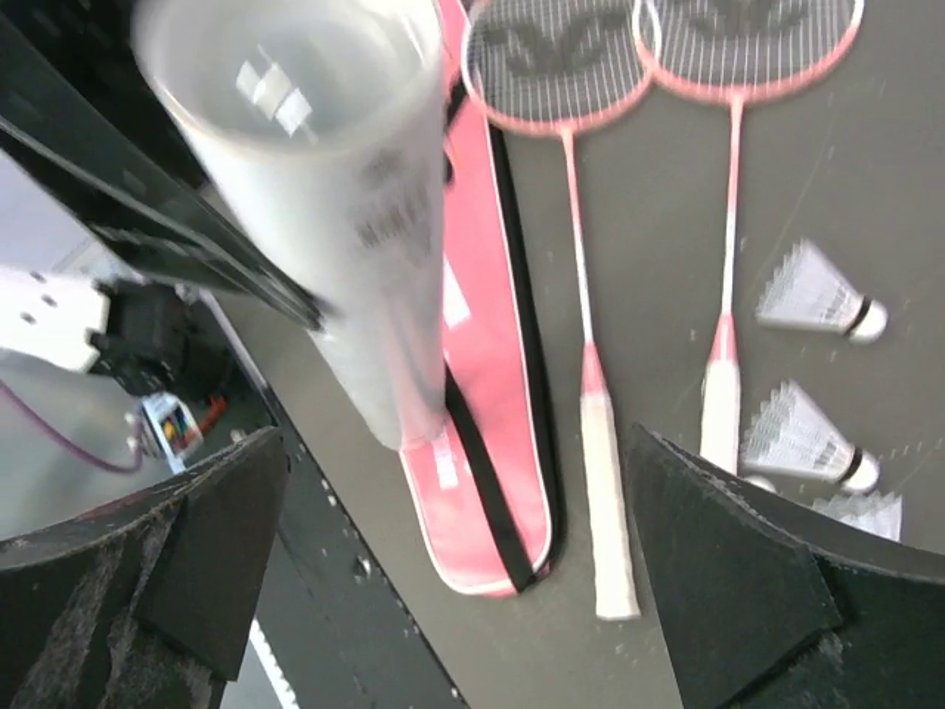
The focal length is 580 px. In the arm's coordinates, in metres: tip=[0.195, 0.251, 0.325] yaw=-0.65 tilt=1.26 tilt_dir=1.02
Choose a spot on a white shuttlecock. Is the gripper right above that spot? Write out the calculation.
White shuttlecock: pixel (808, 296)
Going straight down, the gripper lands at: (589, 536)
Gap right in the image ≈ 0.167 m
Gap up in the image ≈ 0.153 m
Image right, in the arm's axes = (cos(yaw), sin(yaw)) = (cos(-0.65), sin(-0.65)) = (0.796, -0.605)
Image up, in the arm's axes = (-sin(yaw), cos(yaw)) = (0.605, 0.796)
Move = gap right × image right + gap up × image up = 0.167 × (0.796, -0.605) + 0.153 × (0.605, 0.796) = (0.225, 0.021) m
Goal = tip + move = (0.195, 0.251) + (0.225, 0.021) = (0.420, 0.272) m
Distance to move = √(0.225² + 0.021²) = 0.226 m
Lined up (within 0.02 m)? 0.226 ≥ 0.02, so no
